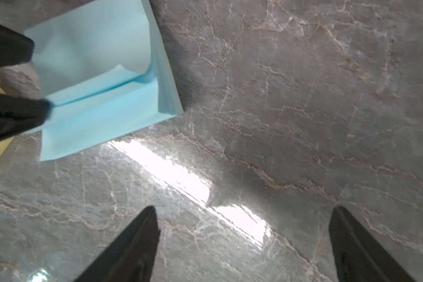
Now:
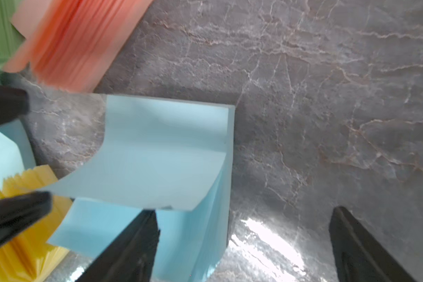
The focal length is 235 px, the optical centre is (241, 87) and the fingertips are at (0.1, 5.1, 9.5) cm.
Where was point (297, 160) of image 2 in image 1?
[225, 30]
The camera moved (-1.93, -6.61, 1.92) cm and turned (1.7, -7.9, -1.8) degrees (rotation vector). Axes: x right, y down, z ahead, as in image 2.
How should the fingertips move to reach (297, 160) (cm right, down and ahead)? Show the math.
In image 1: (225, 30)
Lens distortion: small, but non-square pixels can throw off triangulation
Estimated depth ≈ 12.9 cm
Right of the camera ≈ 3.0 cm
Down from the camera ≈ 3.7 cm
Offset = (right, down, depth) − fingertips = (3.0, 3.7, 12.9) − (0.1, 5.1, 9.5) = (2.9, -1.4, 3.4) cm
If I closed now, would that point be between the fingertips? no
